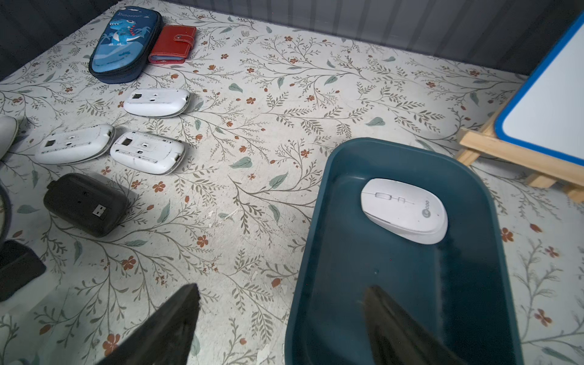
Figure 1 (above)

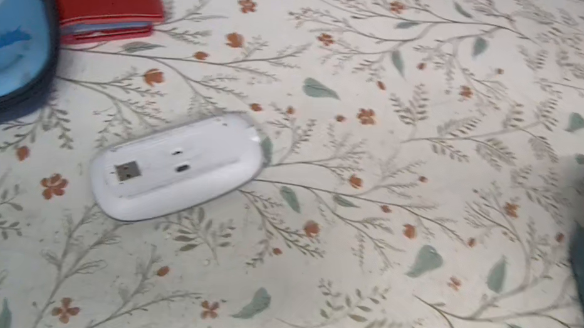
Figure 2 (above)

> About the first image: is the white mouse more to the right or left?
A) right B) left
A)
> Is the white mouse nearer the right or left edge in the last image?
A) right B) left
B)
